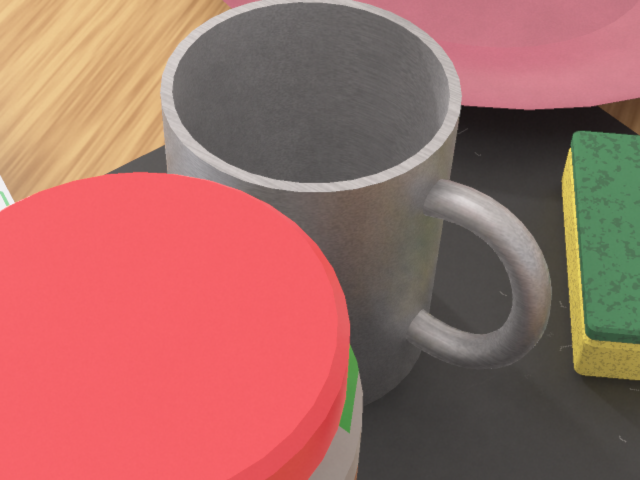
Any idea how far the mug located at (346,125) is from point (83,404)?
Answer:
202 mm
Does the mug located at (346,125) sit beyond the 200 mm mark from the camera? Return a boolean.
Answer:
true
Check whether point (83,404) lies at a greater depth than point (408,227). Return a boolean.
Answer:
false
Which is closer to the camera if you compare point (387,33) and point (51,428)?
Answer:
point (51,428)
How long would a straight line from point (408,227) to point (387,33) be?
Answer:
60 mm
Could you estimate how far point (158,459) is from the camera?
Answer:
164 mm
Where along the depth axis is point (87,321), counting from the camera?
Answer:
180 mm
